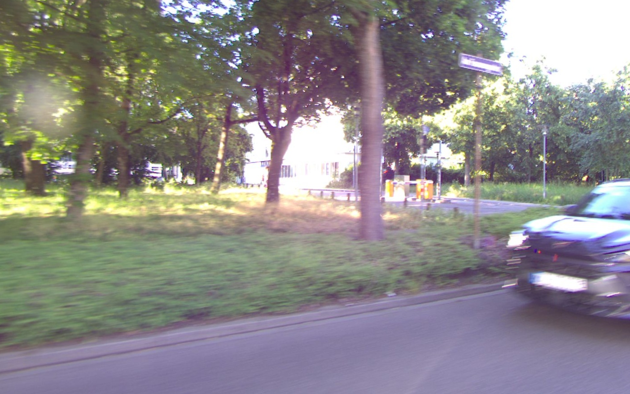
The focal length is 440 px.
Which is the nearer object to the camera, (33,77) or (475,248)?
(475,248)

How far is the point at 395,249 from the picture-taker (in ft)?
21.5

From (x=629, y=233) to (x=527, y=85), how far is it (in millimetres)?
35995

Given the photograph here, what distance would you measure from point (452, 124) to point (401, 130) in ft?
24.4

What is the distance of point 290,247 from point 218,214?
6.62 meters

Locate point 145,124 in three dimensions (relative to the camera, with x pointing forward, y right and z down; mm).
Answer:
(16980, -6394, -2643)

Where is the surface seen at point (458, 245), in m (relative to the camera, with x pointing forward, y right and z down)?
(6.77, 2.22, 0.71)

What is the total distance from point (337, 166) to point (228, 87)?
43.9m

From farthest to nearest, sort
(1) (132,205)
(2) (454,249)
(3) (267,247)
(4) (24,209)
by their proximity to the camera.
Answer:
(1) (132,205)
(4) (24,209)
(2) (454,249)
(3) (267,247)

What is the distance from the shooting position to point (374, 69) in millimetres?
6882

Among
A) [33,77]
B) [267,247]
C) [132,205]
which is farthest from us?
[132,205]

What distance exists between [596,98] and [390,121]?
1485 centimetres

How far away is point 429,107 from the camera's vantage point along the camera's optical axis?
1577 cm

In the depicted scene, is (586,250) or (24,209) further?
(24,209)

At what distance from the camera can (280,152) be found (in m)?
15.1

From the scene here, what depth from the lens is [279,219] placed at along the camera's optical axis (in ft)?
39.9

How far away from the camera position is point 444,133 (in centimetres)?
3355

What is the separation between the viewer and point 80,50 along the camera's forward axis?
29.5ft

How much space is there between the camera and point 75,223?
10.2 meters

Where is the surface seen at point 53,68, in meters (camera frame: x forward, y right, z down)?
(10.61, -6.15, -2.91)

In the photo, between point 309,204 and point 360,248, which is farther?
point 309,204

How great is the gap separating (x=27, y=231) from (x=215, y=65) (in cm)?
512

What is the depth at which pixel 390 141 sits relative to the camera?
36.1 m
